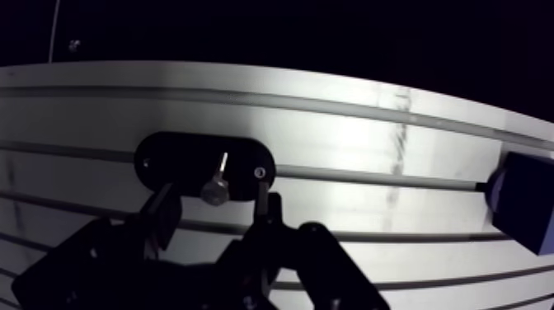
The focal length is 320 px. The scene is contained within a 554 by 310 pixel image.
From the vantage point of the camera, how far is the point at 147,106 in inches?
8.58

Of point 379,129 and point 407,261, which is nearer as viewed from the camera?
point 379,129

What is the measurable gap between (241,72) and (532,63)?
282 mm

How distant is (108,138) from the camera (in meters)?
0.222

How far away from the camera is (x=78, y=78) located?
210 millimetres

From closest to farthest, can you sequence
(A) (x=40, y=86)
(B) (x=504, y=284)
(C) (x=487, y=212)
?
1. (A) (x=40, y=86)
2. (C) (x=487, y=212)
3. (B) (x=504, y=284)

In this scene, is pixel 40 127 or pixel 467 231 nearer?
pixel 40 127

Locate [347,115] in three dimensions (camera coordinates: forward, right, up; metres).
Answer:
(0.226, 0.054, 0.035)

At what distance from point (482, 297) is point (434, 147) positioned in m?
0.197

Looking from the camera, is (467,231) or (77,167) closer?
(77,167)

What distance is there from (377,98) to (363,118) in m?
0.019

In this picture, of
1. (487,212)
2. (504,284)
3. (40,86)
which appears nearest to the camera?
(40,86)

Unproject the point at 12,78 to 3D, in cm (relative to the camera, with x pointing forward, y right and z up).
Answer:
(20.5, -23.6, 7.7)

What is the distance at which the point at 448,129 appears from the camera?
0.768 ft

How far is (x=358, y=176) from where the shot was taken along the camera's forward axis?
0.240 meters

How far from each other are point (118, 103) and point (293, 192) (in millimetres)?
150

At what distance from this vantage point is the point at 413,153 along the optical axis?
9.14 inches

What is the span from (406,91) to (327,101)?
2.47 inches

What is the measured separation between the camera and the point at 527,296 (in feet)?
0.917

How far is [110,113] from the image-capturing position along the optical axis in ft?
0.714

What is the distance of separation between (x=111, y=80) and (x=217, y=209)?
129mm

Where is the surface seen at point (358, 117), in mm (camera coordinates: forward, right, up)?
(226, 62, 34)

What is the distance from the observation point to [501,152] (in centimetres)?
23.5
